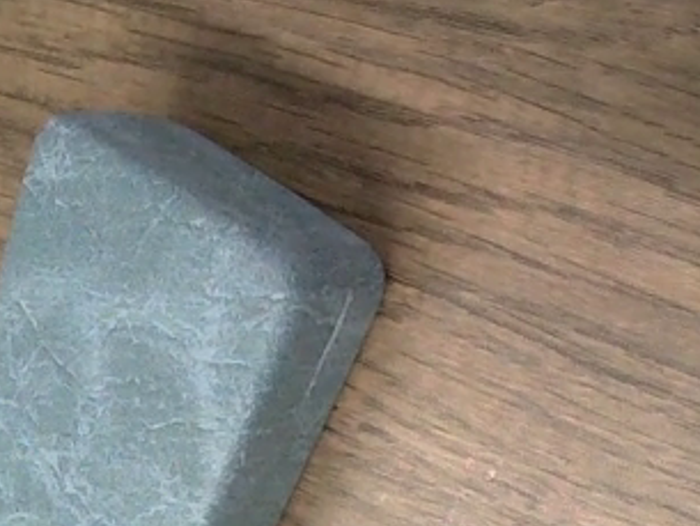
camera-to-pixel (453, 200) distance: 165 mm.
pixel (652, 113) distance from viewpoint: 145 mm.
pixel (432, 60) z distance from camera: 164 mm.
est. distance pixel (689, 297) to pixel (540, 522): 50 mm.
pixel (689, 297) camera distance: 145 mm.
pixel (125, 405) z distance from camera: 165 mm.
